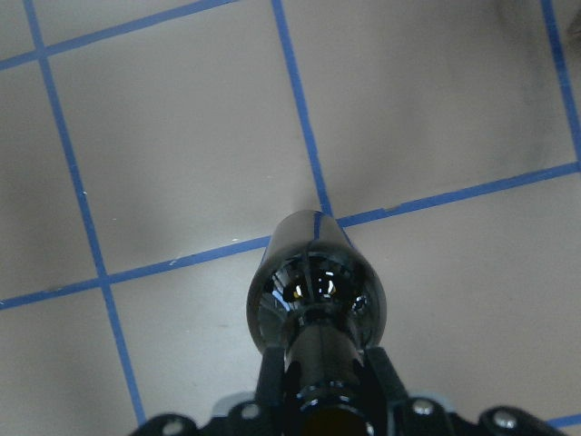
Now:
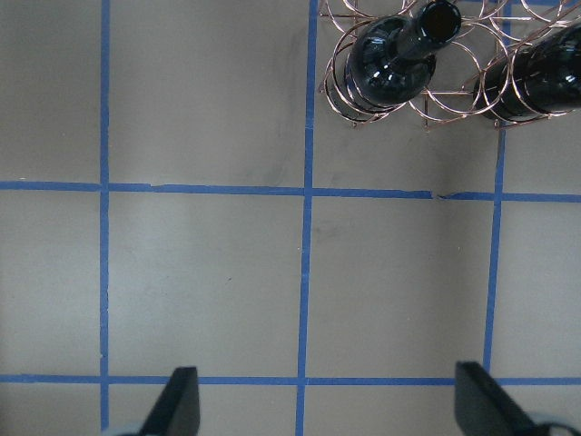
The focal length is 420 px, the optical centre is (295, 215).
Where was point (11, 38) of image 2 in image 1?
[185, 84]
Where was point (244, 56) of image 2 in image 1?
[462, 21]
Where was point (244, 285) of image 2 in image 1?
[530, 302]
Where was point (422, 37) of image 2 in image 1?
out of view
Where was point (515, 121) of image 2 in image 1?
out of view
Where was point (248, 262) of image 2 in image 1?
[527, 272]
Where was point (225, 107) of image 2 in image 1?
[453, 90]
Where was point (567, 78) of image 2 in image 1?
out of view
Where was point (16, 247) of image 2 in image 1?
[247, 321]
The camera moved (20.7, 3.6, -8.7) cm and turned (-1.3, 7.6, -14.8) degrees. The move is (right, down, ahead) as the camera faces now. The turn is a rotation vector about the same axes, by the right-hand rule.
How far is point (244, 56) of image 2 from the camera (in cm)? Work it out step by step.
Same point in image 1: (462, 21)
Lens distortion: small
Corrected for the turn = (462, 21) rotated by (1.3, -7.6, 14.8) degrees = (445, 60)
Shift in x = 445 - 244 = 201 px
Pixels from centre = 445 - 295 = 150 px
Depth = (focal length × move right - pixels from centre × move ahead) / shift = (420 × 20.7 - 150 × (-8.7)) / 201 = (8694 - (-1305)) / 201 = 9999 / 201 = 49.7 cm
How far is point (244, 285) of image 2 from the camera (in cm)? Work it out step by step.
Same point in image 1: (530, 302)
Lens distortion: small
Corrected for the turn = (530, 302) rotated by (1.3, -7.6, 14.8) degrees = (435, 334)
Shift in x = 435 - 244 = 191 px
Pixels from centre = 435 - 295 = 140 px
Depth = (focal length × move right - pixels from centre × move ahead) / shift = (420 × 20.7 - 140 × (-8.7)) / 191 = (8694 - (-1218)) / 191 = 9912 / 191 = 51.9 cm
